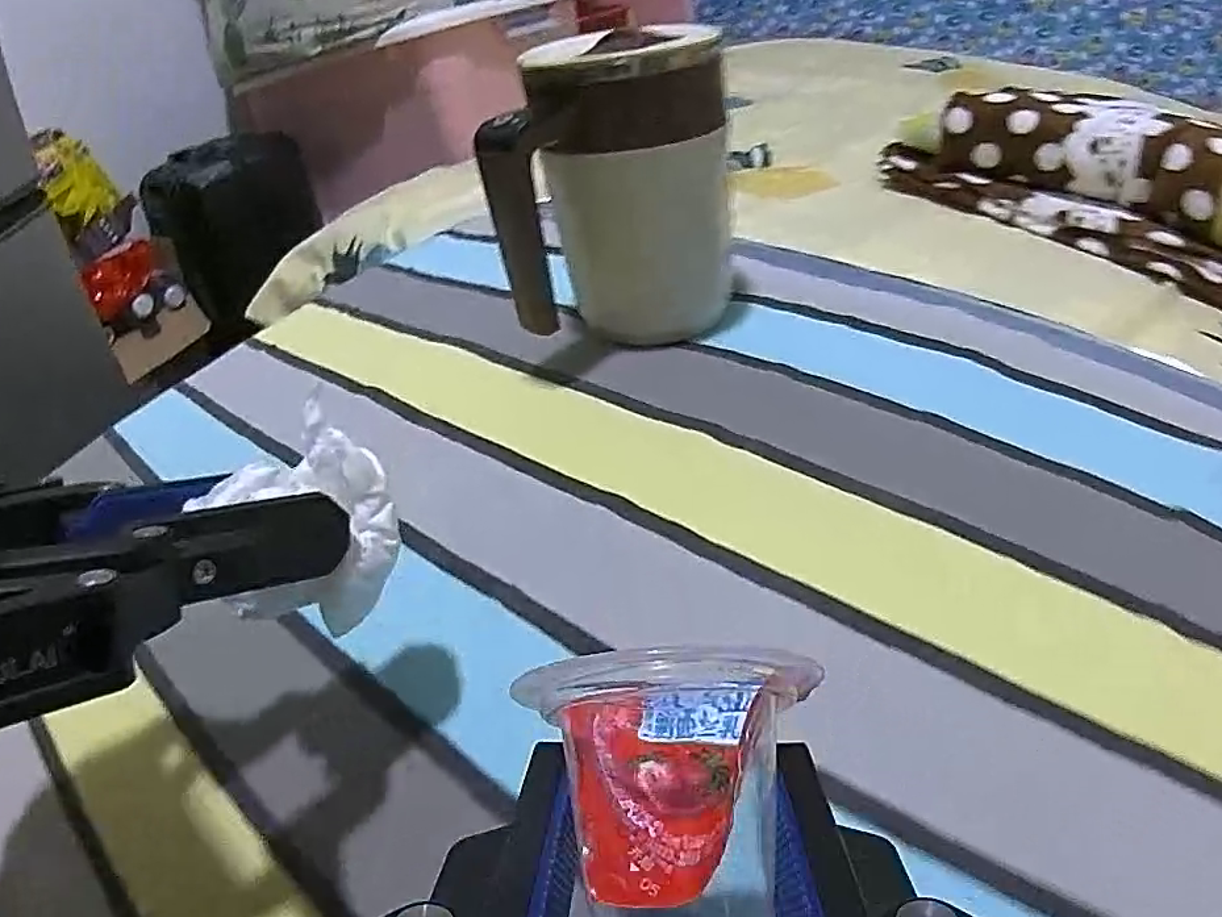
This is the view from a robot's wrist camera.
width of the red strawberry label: 0.02m
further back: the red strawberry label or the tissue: the tissue
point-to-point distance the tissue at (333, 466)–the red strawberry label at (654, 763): 0.13m
